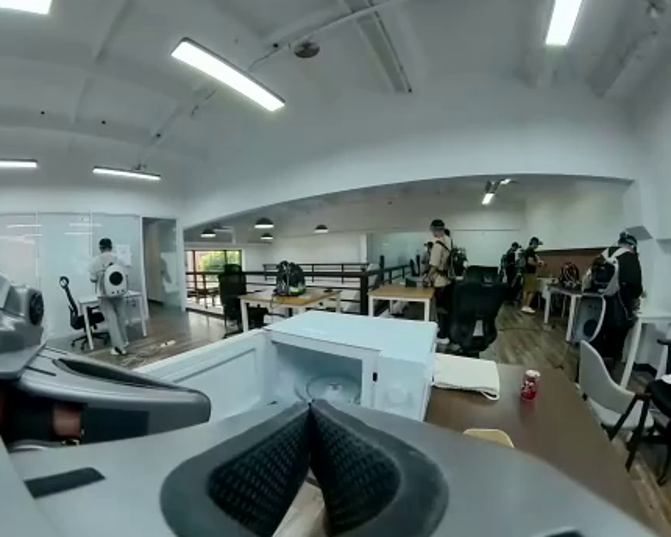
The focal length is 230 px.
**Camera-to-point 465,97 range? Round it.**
Somewhere near 2.4 m.

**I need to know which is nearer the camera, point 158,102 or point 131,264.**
Should be point 158,102.

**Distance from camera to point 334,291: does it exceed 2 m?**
Yes

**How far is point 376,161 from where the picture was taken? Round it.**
About 3.0 m from the camera.

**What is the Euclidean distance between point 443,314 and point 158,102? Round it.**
4.6 m

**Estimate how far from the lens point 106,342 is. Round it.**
2.6 m, roughly.

